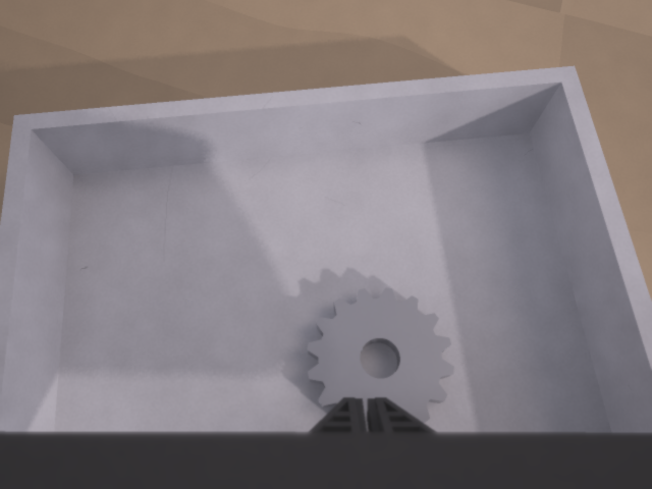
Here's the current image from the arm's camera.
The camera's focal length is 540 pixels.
Input: How much distance separates the camera from the gear at (x=391, y=332)? Tell me briefly.
Output: About 6.1 in from the camera.
Input: Calculate the distance from the gear at (x=391, y=332) to the point at (x=430, y=215). Tell me briefly.
Output: Estimated: 1.7 in.
Input: What is the distance between the camera and the tray at (x=300, y=216)? Tell me briefly.
Output: Approximately 6.9 in.
